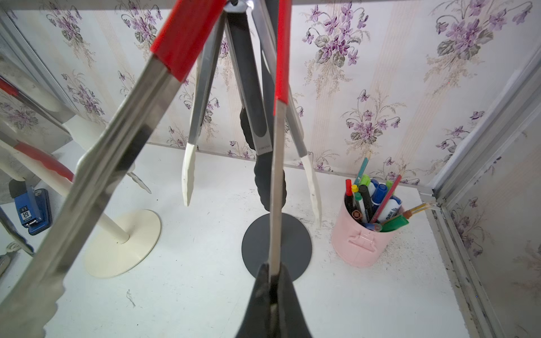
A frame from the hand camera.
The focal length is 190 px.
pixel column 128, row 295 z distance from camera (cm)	33
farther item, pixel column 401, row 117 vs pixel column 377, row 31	pixel column 401, row 117
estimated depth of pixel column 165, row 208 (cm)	45
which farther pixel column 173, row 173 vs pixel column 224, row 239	pixel column 173, row 173
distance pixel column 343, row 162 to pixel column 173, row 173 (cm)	48
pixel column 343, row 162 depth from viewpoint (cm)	55
